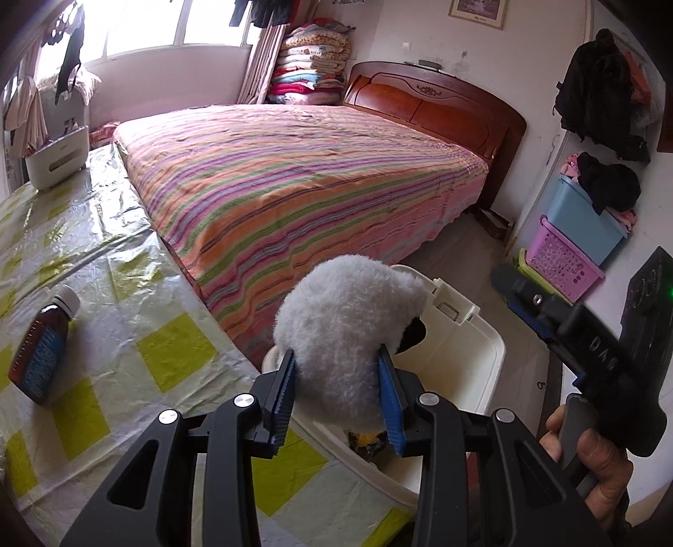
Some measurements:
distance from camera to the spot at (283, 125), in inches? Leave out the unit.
31.7

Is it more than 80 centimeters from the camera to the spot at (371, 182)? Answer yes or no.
no

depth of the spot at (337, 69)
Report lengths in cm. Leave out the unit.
192.0

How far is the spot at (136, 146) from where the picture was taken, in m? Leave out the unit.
0.524

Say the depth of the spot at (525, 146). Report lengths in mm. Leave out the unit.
1341

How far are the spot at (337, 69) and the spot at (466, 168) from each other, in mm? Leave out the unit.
1881

